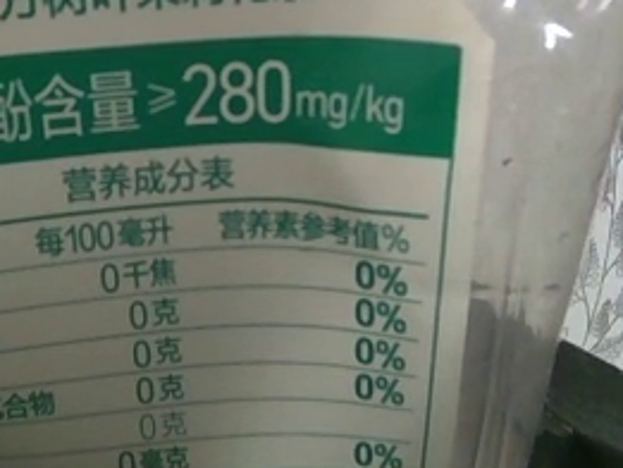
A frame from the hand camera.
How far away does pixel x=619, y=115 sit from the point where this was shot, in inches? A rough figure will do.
14 inches
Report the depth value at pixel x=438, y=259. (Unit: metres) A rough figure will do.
0.07 metres
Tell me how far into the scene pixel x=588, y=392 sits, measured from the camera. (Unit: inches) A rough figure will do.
4 inches
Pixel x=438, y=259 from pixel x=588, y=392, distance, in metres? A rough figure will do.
0.03 metres
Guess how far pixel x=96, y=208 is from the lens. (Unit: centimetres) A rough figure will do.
6 centimetres
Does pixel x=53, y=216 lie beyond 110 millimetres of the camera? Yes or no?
no
